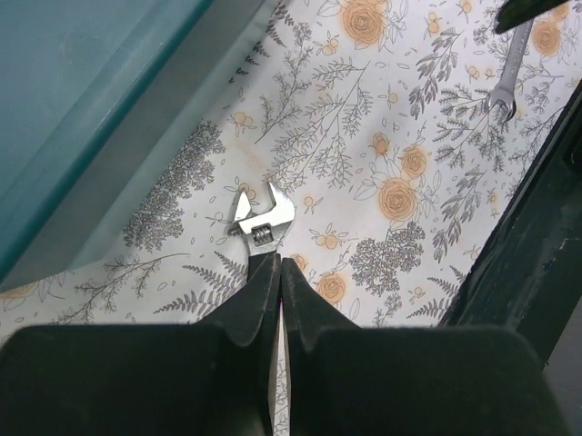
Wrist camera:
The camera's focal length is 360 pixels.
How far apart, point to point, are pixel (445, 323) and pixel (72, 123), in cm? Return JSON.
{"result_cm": 35.2}
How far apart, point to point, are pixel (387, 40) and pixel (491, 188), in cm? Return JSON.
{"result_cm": 18.3}
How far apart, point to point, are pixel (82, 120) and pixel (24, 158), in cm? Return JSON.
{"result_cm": 2.3}
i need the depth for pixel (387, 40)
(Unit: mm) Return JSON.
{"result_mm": 340}
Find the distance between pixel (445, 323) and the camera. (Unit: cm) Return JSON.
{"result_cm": 35.0}
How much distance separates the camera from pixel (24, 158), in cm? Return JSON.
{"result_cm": 12.3}
